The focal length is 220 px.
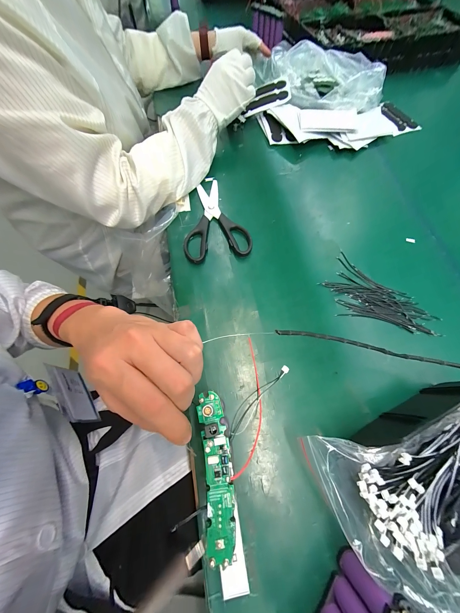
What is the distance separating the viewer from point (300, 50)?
45.2 centimetres

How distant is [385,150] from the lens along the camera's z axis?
46.5 centimetres

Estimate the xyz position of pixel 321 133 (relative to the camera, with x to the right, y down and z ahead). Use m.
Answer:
(0.189, -0.358, 0.448)

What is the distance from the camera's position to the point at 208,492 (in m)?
0.171

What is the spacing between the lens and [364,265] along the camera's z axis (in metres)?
0.358

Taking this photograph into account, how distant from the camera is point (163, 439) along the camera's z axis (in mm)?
367

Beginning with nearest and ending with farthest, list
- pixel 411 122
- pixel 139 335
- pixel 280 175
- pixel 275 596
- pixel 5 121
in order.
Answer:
pixel 139 335 → pixel 275 596 → pixel 5 121 → pixel 280 175 → pixel 411 122

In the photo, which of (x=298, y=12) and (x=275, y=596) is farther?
(x=298, y=12)

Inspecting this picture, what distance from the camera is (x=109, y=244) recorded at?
1.775ft

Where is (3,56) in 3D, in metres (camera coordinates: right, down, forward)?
(-0.238, -0.263, 0.227)

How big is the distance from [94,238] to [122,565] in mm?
604

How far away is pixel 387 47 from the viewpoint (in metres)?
0.532

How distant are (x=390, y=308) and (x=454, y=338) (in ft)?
0.304

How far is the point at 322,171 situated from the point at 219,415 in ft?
1.594

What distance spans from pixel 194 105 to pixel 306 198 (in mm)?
255

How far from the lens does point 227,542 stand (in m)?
0.159

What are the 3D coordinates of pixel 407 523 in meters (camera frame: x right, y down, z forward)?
(0.151, 0.184, 0.184)

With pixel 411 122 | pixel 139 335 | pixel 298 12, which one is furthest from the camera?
pixel 298 12

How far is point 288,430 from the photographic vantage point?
0.265 meters

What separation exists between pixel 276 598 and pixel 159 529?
7.33 inches

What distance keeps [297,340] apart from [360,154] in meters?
0.434

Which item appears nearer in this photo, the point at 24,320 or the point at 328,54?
the point at 24,320

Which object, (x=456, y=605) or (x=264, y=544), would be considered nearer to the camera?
(x=456, y=605)
